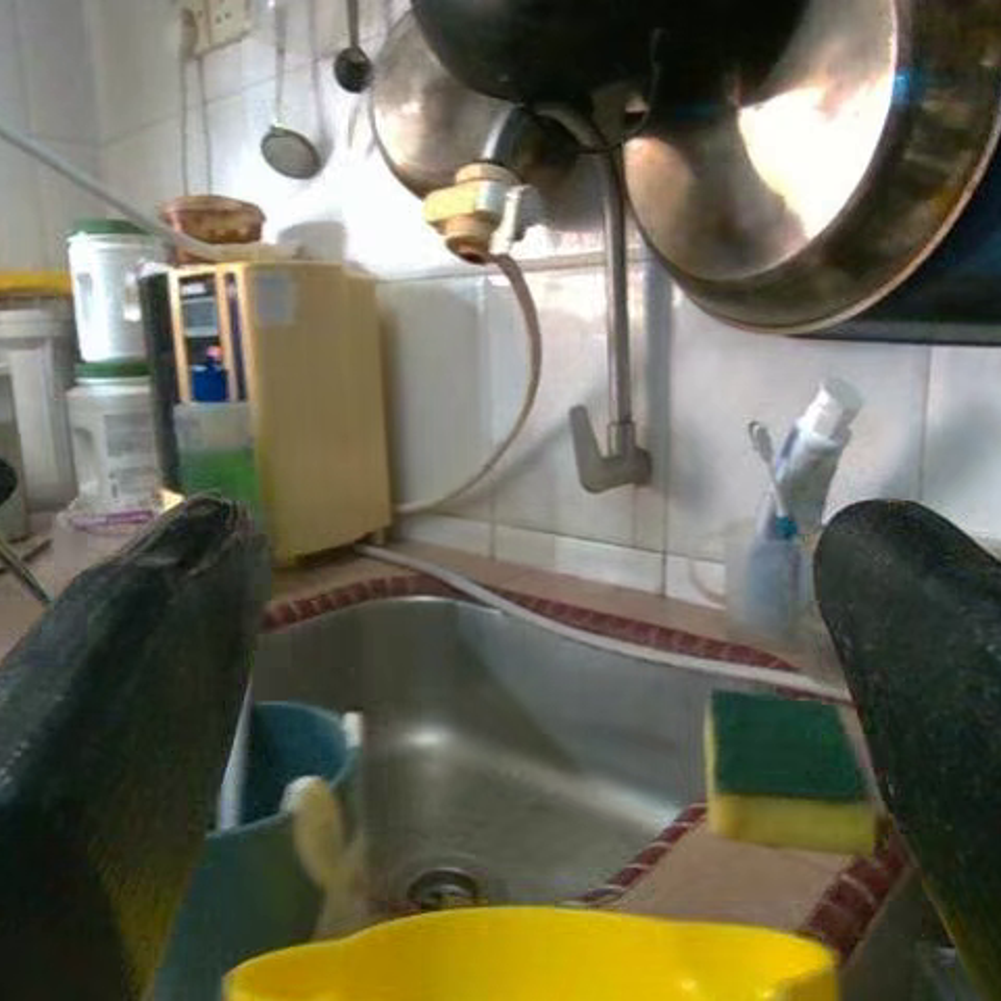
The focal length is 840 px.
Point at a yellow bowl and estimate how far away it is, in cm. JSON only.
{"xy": [530, 960], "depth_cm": 23.7}
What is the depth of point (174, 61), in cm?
103.5
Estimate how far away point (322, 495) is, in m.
0.80
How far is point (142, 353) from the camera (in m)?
0.97
